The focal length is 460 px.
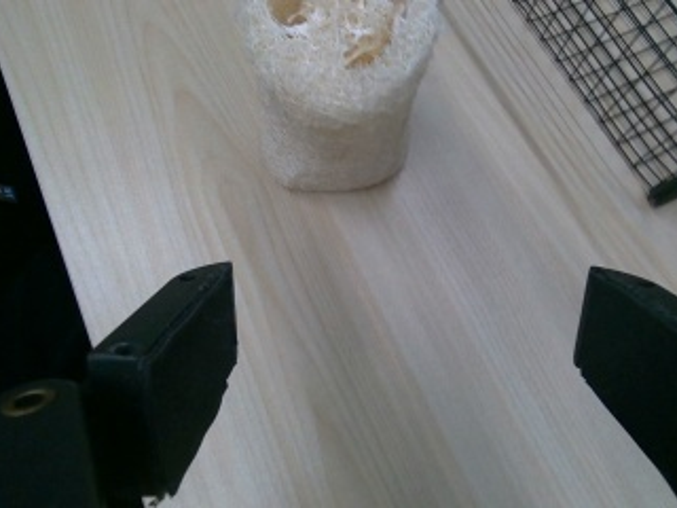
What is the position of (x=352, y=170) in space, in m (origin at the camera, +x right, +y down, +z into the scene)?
(0.006, -0.033, 0.182)

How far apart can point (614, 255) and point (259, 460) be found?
0.170m

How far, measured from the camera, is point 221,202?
0.652ft

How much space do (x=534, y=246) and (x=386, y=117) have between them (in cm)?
9.4

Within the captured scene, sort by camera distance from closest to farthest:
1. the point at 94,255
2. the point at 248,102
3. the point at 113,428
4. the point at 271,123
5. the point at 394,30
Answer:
the point at 113,428 → the point at 394,30 → the point at 271,123 → the point at 94,255 → the point at 248,102

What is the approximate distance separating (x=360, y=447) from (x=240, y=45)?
0.621ft

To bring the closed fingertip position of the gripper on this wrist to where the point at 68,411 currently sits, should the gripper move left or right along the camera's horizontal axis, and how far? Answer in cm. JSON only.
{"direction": "left", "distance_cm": 4.9}

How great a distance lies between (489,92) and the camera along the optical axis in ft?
0.715

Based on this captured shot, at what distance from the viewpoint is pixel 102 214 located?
196 mm

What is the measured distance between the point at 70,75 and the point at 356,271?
0.161m

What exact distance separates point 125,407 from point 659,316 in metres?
0.084

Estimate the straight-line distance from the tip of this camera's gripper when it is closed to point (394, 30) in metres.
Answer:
0.077

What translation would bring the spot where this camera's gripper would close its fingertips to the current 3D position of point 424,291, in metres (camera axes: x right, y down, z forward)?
(0.021, 0.007, 0.077)

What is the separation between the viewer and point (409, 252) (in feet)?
0.634

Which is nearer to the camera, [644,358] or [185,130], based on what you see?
[644,358]

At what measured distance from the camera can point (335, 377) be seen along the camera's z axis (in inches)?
7.01

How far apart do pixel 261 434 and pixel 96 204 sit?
118 mm

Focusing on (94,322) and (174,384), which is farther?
(94,322)

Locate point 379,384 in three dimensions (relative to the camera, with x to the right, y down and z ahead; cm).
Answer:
(1.6, 5.1, 17.8)

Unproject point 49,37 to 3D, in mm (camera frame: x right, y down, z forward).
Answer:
(-137, -103, 223)

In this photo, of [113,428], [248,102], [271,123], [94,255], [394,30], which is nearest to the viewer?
[113,428]

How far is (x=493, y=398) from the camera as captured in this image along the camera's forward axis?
0.176 metres

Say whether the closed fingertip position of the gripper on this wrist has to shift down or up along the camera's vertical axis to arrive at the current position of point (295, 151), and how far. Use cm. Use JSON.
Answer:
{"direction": "up", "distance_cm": 4.7}

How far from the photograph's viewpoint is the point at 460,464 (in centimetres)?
16.9

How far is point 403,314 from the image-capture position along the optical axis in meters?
0.186

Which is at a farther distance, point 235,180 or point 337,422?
point 235,180

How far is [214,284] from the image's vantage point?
0.293 feet
